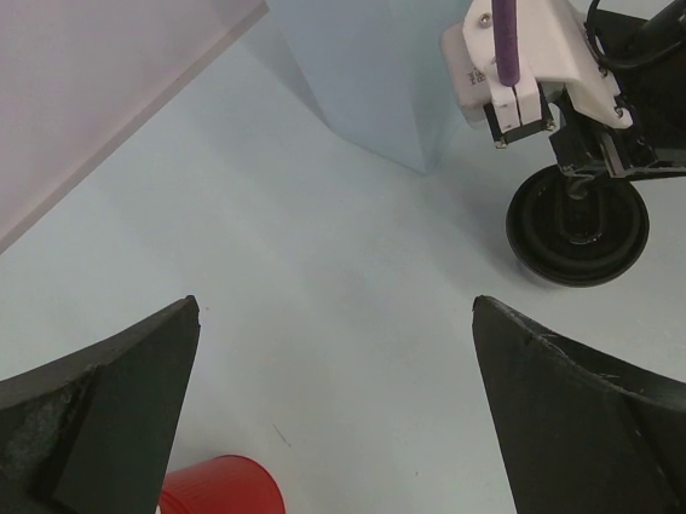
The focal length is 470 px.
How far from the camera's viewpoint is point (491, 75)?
0.189 metres

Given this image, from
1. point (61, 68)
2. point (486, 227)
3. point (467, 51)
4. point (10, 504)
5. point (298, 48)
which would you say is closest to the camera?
point (10, 504)

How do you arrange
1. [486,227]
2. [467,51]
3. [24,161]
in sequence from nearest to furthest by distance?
[467,51] < [486,227] < [24,161]

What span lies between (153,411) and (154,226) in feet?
1.462

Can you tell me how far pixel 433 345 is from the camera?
421mm

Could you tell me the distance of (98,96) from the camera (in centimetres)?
52.9

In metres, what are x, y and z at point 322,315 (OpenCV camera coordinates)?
(-0.020, 0.055, 0.452)

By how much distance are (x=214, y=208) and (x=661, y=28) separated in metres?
0.415

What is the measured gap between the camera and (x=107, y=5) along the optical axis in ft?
1.523

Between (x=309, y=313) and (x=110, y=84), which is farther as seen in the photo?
(x=110, y=84)

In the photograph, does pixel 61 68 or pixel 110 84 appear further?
pixel 110 84

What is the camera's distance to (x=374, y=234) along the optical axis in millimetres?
460

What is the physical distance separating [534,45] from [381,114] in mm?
210

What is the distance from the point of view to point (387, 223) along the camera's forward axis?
45.9 centimetres

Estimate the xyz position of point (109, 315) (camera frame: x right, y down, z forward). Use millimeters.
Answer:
(-253, 63, 507)

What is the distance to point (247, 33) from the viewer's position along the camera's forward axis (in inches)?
21.97

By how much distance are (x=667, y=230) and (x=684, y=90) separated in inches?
9.36

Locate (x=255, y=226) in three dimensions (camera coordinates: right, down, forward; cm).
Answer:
(-9.1, -3.2, 49.2)

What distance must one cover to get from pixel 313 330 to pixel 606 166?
0.293 metres

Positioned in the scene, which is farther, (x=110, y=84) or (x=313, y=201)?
(x=110, y=84)

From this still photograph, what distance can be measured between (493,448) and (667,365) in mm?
152

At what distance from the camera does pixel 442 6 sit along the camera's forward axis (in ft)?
0.997

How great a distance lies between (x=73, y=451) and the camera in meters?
0.079
